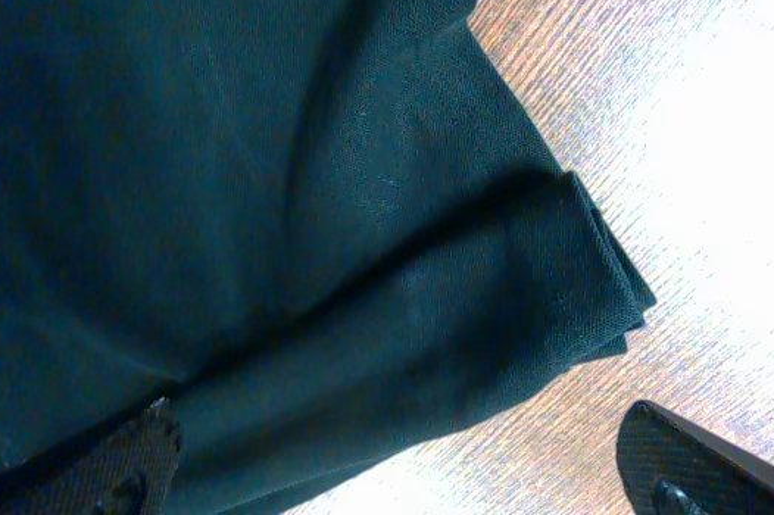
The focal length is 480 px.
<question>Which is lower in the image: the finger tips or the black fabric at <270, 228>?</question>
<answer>the finger tips</answer>
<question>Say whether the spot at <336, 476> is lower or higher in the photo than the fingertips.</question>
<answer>lower</answer>
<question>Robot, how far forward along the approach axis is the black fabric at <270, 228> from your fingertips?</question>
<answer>3.8in</answer>
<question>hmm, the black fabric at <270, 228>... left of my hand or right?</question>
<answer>left</answer>
